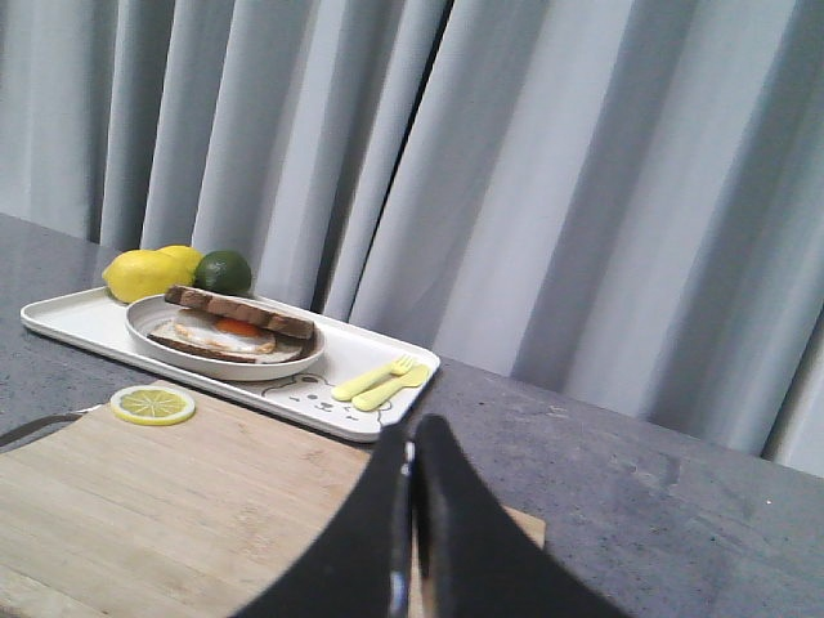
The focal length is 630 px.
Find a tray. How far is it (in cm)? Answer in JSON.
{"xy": [86, 318], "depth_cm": 64.8}
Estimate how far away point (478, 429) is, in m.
0.627
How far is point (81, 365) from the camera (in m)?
0.554
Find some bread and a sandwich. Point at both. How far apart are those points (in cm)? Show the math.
Bread: pixel (245, 309), depth: about 61.9 cm
Sandwich: pixel (215, 327), depth: about 62.6 cm
Offset in the image plane: about 3.6 cm
Depth offset = 62.6 - 61.9 = 0.7 cm
Straight-line distance = sqrt(offset in the image plane^2 + depth offset^2) = sqrt(3.6^2 + 0.7^2) = 3.7 cm
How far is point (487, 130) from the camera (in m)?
0.802
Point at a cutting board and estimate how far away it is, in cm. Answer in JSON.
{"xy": [130, 520], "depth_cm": 35.4}
